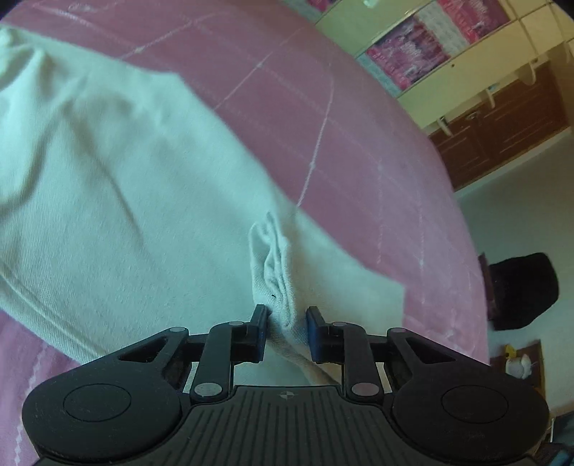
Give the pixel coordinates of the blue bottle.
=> Blue bottle not found
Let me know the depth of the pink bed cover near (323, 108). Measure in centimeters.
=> 43.5 centimetres
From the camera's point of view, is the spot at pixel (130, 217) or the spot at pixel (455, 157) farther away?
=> The spot at pixel (455, 157)
